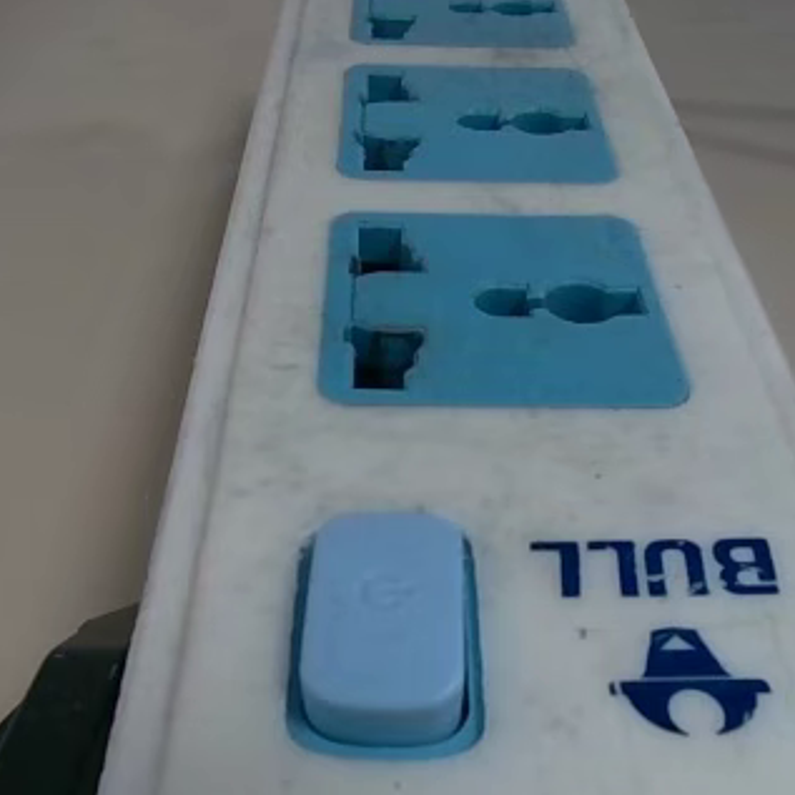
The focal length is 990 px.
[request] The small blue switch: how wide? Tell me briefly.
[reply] Maybe 1.1 centimetres.
